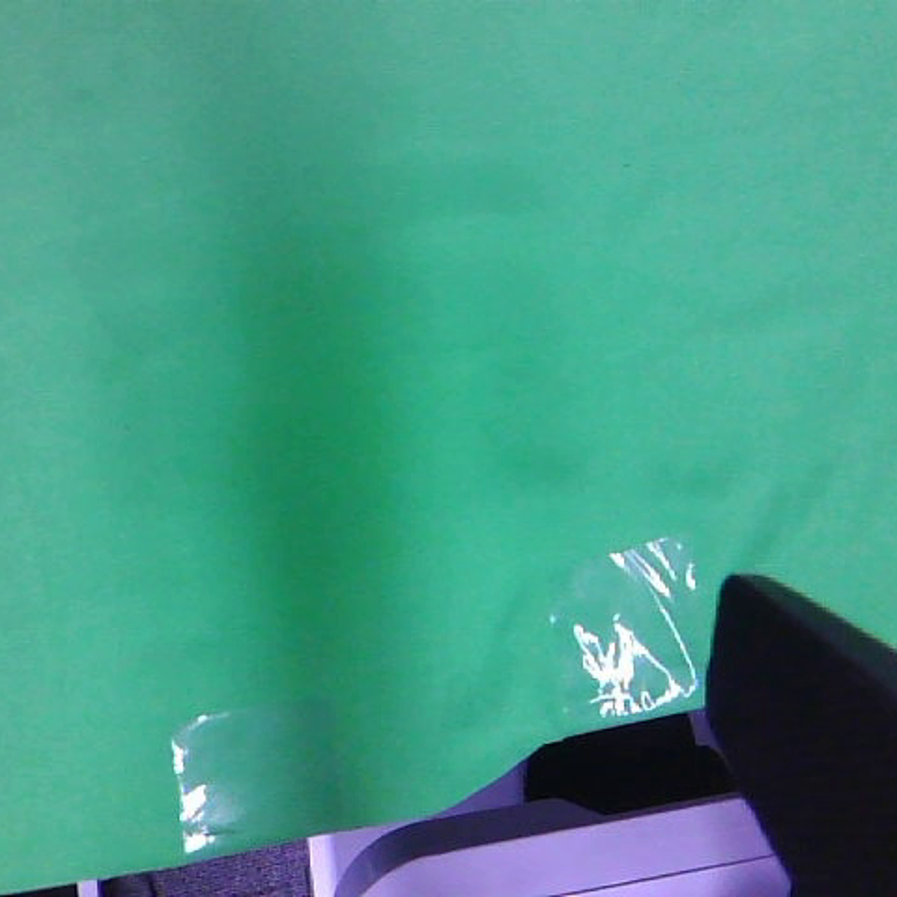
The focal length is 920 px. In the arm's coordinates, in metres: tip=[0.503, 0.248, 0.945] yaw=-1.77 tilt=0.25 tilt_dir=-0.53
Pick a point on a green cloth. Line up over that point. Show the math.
Green cloth: pixel (253, 341)
Going straight down, the gripper lands at: (286, 412)
Offset right in the picture ≈ -0.013 m
Offset up in the picture ≈ 0.027 m
Picture right, in the arm's axes = (cos(yaw), sin(yaw)) = (cos(-1.77), sin(-1.77)) = (-0.198, -0.980)
Picture up, in the arm's axes = (-sin(yaw), cos(yaw)) = (0.980, -0.198)
Move = offset right × picture right + offset up × picture up = -0.013 × (-0.198, -0.980) + 0.027 × (0.980, -0.198) = (0.029, 0.007) m
Target = tip + move = (0.503, 0.248) + (0.029, 0.007) = (0.532, 0.255) m
Length of the move = √(0.029² + 0.007²) = 0.030 m
Lined up to begin with (within 0.02 m)? 0.030 ≥ 0.02, so no
